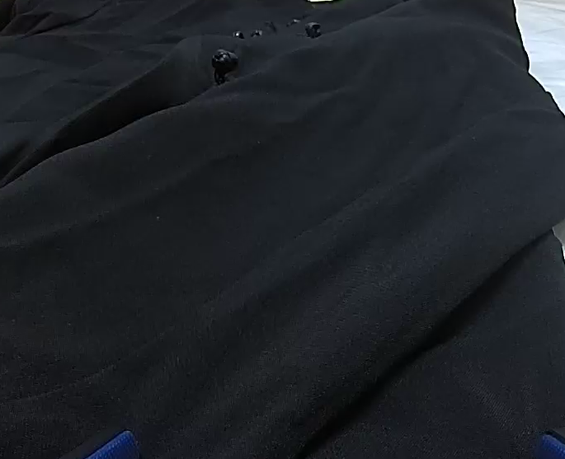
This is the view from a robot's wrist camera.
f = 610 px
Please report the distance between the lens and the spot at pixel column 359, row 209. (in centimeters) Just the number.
18.7
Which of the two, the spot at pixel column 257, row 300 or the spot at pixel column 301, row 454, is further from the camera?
spot at pixel column 257, row 300
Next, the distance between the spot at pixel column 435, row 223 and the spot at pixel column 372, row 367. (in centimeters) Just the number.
5.7
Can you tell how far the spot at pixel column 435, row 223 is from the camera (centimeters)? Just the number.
18.3
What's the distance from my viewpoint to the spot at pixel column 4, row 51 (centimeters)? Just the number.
41.8
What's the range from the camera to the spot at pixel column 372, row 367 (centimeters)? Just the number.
14.5
